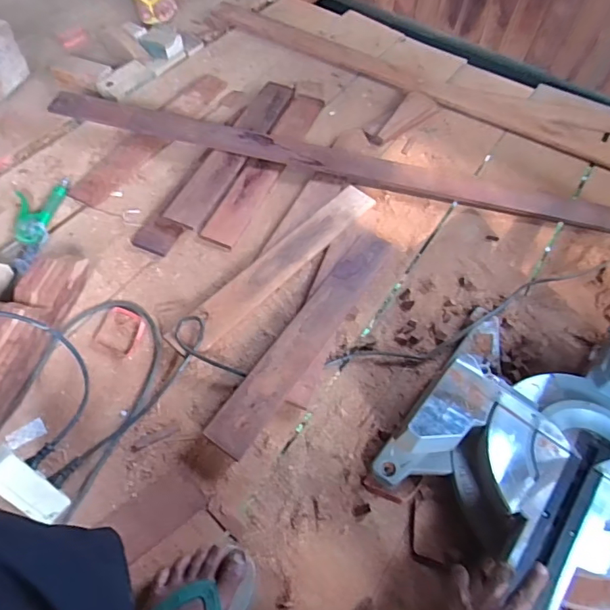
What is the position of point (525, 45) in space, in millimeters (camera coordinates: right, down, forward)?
(586, -690, 1255)

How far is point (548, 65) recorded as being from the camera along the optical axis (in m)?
1.256

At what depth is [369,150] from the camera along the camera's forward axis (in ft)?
3.423

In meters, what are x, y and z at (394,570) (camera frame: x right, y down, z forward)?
(0.113, 0.335, 0.597)

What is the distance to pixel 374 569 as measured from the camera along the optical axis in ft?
1.965

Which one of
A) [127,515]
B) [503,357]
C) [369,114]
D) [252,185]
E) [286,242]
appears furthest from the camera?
[369,114]

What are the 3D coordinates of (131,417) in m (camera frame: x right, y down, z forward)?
(-0.251, 0.163, 0.684)

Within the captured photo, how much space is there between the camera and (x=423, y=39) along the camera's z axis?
53.91 inches

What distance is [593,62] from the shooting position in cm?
119.0

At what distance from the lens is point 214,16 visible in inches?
50.79

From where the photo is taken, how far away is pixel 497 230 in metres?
0.943

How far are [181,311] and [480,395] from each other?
1.571 feet

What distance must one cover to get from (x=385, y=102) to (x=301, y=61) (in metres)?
0.255

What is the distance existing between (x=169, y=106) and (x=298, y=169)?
0.335 metres

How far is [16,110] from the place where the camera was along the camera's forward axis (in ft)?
3.476

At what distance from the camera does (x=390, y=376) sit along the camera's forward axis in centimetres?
73.7

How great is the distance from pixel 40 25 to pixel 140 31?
0.328m

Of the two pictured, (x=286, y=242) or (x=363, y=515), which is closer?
(x=363, y=515)

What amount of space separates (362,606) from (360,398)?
265mm

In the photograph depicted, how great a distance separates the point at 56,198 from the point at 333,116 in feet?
2.021

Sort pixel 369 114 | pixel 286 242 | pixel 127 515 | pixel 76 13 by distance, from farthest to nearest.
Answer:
pixel 76 13
pixel 369 114
pixel 286 242
pixel 127 515

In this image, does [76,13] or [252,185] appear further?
[76,13]

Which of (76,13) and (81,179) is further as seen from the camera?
(76,13)
